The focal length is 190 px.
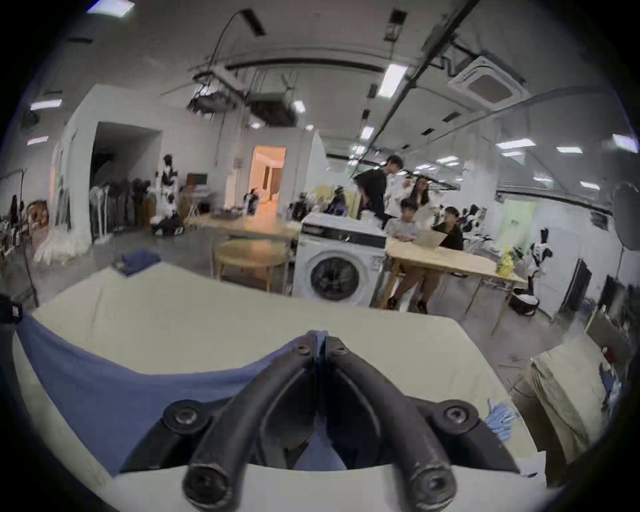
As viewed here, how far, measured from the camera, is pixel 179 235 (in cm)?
310.6

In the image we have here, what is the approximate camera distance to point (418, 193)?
2458 mm

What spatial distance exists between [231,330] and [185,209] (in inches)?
175.42

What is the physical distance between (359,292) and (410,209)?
1391 millimetres

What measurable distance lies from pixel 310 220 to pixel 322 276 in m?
0.41

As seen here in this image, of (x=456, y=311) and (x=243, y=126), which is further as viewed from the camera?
(x=243, y=126)

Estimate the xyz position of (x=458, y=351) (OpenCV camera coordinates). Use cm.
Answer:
(57.7, 39.8, 58.5)

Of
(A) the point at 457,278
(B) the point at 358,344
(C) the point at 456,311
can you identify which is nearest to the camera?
(B) the point at 358,344

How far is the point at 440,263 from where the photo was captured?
1216 millimetres

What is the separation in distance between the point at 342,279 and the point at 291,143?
5616 millimetres

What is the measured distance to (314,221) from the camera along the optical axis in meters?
1.28

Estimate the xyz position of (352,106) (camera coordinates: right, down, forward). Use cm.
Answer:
(136.5, -632.1, 631.6)

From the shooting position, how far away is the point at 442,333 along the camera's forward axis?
70.6 centimetres

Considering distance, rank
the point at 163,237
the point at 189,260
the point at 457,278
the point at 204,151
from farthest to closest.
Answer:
the point at 204,151, the point at 457,278, the point at 163,237, the point at 189,260

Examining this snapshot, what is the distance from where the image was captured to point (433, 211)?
7.988 feet

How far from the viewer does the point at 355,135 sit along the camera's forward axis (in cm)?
710.6

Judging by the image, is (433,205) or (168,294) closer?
(168,294)

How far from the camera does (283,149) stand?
5562 millimetres

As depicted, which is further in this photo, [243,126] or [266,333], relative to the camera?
[243,126]

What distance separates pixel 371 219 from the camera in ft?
7.17

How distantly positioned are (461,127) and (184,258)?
7.89 meters

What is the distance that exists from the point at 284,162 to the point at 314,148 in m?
1.19

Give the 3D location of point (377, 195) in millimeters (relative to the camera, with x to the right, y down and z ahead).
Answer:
(677, -721, 2101)
